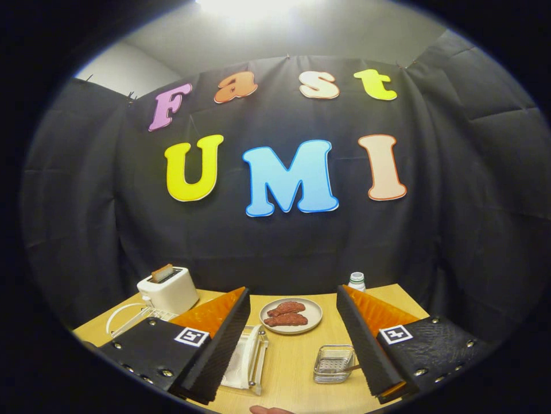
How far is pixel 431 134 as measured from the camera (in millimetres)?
551

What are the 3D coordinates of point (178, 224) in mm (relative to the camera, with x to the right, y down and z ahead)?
(-431, 83, 748)

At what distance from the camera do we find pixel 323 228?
2.138ft

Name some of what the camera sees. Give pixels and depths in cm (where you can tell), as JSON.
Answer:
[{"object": "white toaster", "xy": [169, 288], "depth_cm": 46.9}, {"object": "clear holder", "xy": [247, 359]}, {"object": "small bottle", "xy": [357, 281], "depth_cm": 40.2}, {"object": "wire dish rack", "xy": [131, 318]}, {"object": "small mesh basket", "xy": [334, 363]}, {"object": "table", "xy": [290, 368]}]

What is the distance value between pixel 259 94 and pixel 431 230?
102.8 cm

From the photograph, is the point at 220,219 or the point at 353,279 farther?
the point at 220,219

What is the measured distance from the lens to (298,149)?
67.3cm

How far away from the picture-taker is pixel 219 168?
28.68 inches

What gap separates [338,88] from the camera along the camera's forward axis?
2.142ft

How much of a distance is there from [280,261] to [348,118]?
2.322ft

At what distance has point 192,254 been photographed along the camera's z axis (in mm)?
737

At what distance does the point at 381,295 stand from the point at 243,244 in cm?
57.6

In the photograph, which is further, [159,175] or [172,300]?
[159,175]

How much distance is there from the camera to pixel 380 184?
0.619 meters

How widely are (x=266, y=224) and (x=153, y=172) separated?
63.4 centimetres

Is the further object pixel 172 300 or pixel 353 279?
pixel 172 300

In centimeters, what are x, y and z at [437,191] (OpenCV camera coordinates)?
(66.4, -8.3, 56.5)

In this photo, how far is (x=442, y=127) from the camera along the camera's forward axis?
1.619 ft
